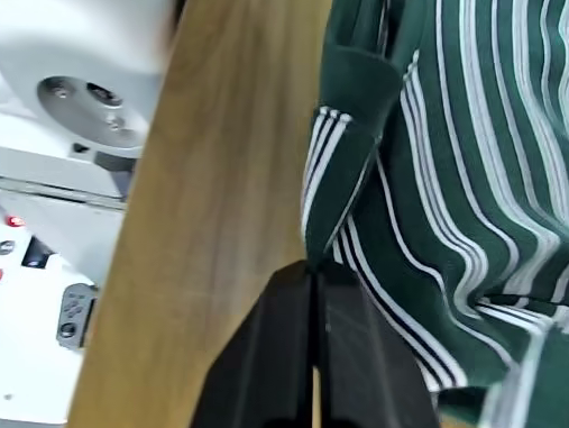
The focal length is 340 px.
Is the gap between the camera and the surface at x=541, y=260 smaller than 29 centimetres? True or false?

true

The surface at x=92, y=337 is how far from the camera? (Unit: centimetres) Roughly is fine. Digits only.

10

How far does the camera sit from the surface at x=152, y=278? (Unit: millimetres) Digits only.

117

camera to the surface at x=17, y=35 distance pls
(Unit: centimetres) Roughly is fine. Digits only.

14

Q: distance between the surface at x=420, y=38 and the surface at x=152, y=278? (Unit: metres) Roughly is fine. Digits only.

0.19

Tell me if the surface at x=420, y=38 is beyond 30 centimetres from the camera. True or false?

false

